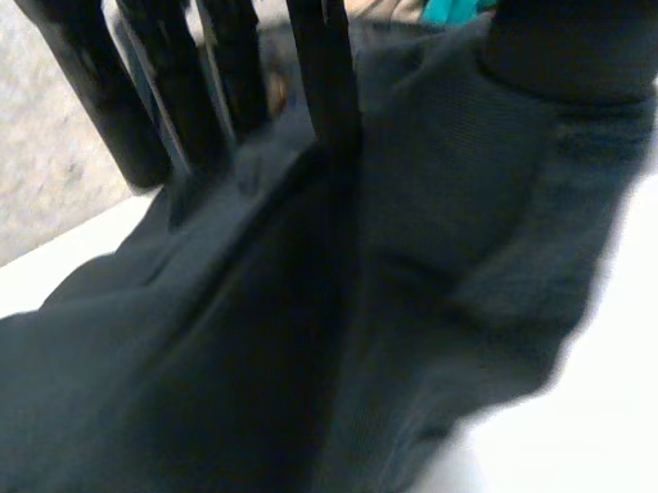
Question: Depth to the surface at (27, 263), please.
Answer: It's roughly 61.5 centimeters from the lens.

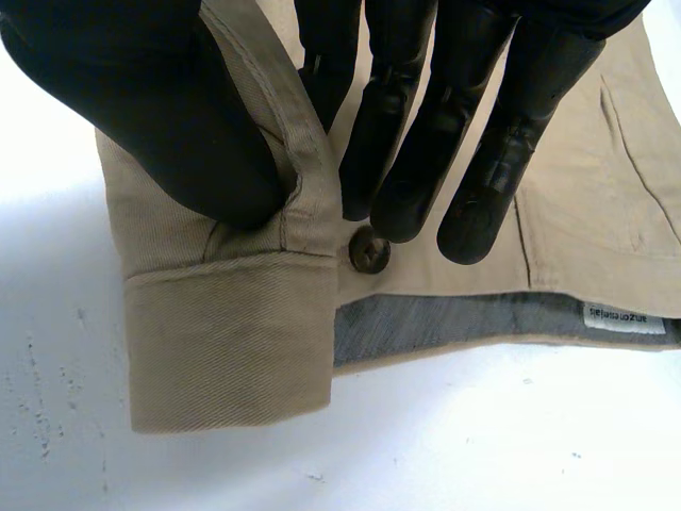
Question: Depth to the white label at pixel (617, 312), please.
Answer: It's roughly 23.9 centimeters from the lens.

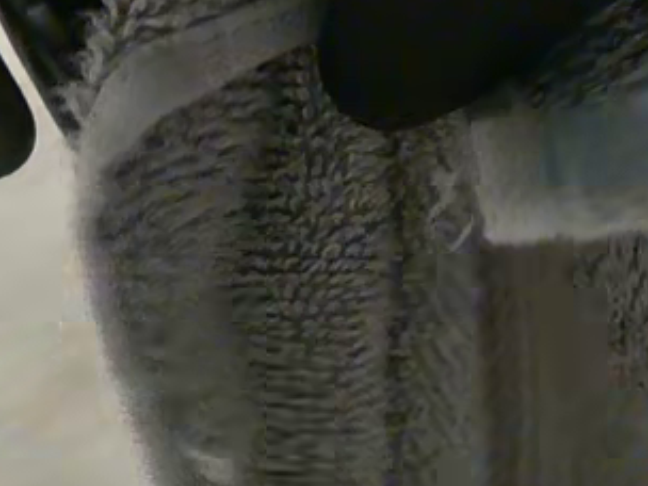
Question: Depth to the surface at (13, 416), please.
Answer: It's roughly 56.2 centimeters from the lens.

